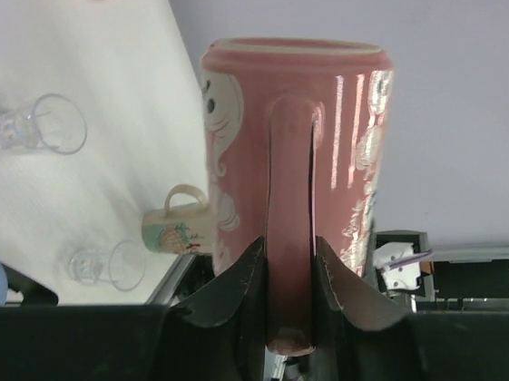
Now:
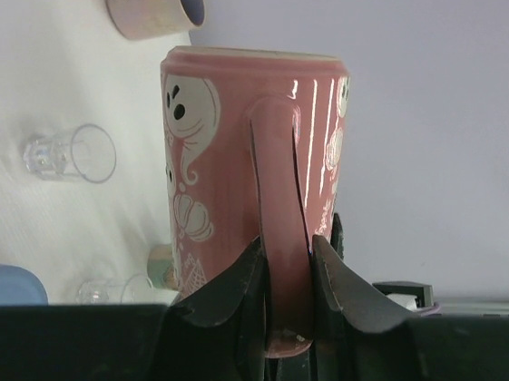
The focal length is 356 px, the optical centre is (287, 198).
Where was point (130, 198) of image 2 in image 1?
[115, 166]
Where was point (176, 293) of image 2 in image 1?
[175, 257]
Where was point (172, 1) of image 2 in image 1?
out of view
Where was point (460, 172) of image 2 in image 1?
[460, 116]
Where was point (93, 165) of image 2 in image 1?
[63, 136]
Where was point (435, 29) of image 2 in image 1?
out of view
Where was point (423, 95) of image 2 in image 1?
[417, 35]
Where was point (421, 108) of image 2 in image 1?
[416, 49]
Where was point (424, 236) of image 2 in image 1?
[424, 184]
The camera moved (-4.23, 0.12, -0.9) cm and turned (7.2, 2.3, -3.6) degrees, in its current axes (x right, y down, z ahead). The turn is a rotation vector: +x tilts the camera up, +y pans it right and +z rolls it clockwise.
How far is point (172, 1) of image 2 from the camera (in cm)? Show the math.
Match in image 1: out of view, so can't triangulate
Depth by eye ≈ 48.1 cm
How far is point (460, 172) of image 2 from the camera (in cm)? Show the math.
Match in image 1: (460, 116)
Lens distortion: small
Without the rotation = (460, 116) rotated by (-7.2, -2.3, 3.6) degrees = (443, 173)
Shift in x = 443 - 460 = -17 px
Pixels from centre = 443 - 287 = 156 px
Depth = (focal length * move right - pixels from centre * move ahead) / shift = (356 * (-4.23) - 156 * (-0.9)) / (-17) = (-1505.88 - (-140.4)) / (-17) = -1365.48 / (-17) = 80.3 cm
